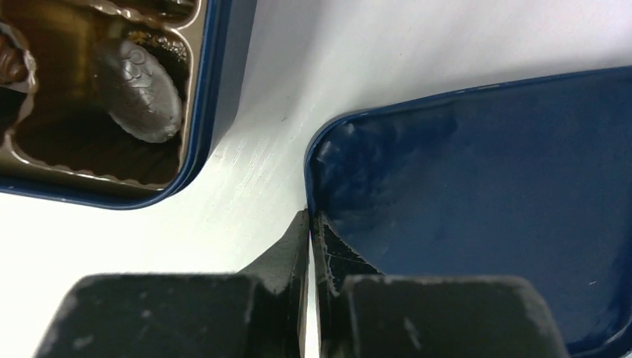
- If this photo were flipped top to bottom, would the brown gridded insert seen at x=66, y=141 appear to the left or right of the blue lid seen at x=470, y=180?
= left
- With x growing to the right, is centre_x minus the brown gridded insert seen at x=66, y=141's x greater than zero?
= yes
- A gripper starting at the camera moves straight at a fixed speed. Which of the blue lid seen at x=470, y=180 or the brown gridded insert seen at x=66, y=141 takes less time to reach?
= the brown gridded insert
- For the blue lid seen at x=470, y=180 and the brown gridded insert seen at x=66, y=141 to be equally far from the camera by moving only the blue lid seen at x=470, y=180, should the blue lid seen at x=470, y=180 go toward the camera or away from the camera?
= toward the camera
